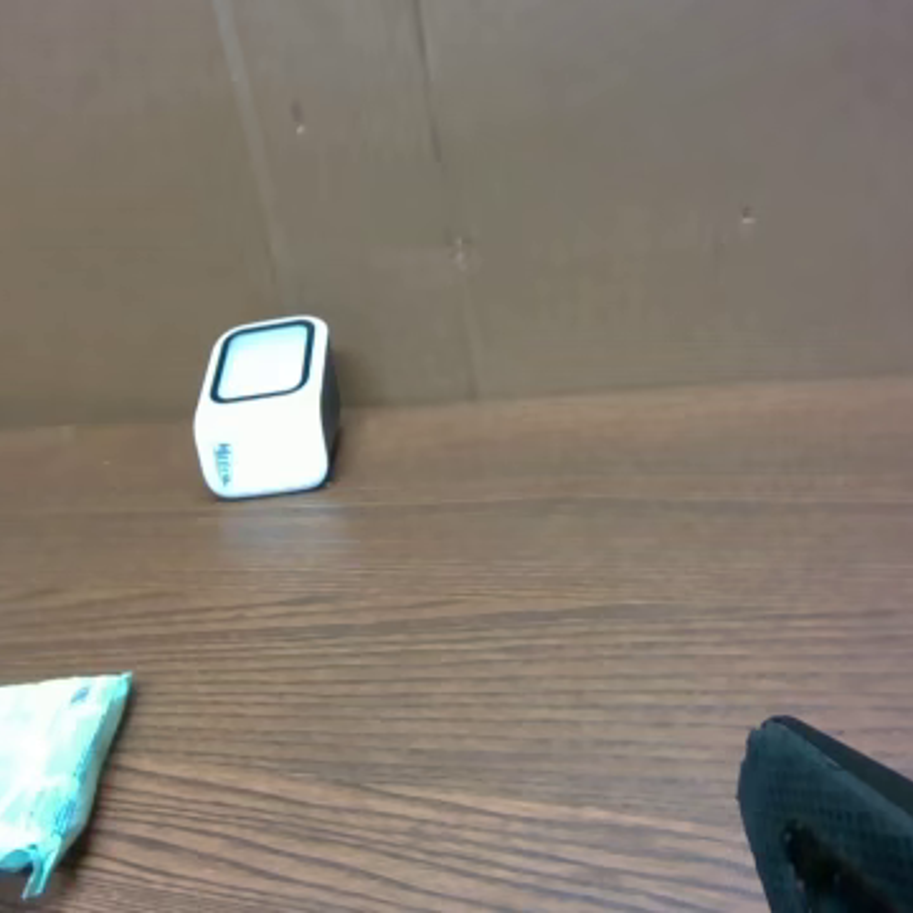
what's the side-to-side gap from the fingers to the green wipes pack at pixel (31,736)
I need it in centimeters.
Left by 13.2 centimeters.
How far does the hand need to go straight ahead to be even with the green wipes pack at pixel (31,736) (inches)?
About 7.2 inches.
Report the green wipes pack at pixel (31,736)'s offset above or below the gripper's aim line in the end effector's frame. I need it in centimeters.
Down by 17.3 centimeters.
